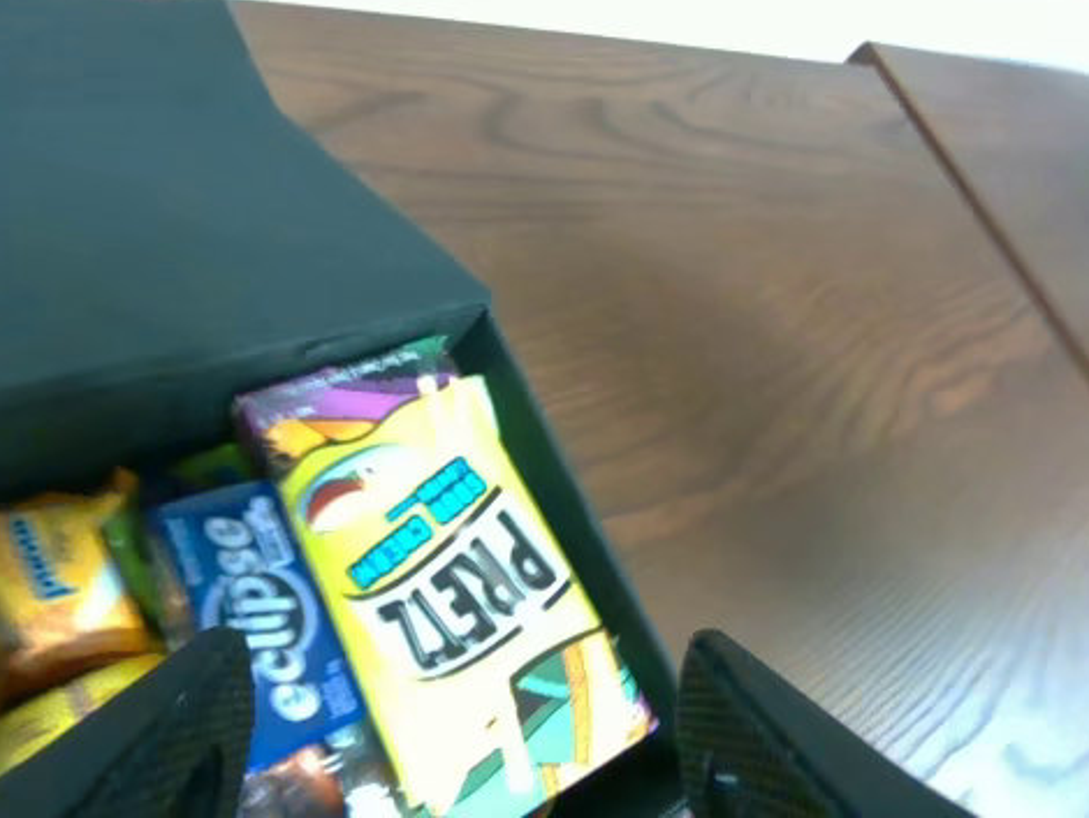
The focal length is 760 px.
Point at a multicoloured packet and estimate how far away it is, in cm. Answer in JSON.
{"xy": [497, 682], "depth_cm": 22.0}
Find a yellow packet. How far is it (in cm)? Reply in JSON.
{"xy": [33, 724], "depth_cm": 19.1}
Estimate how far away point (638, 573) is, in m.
0.360
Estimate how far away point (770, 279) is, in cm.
52.2
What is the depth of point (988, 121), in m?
0.872
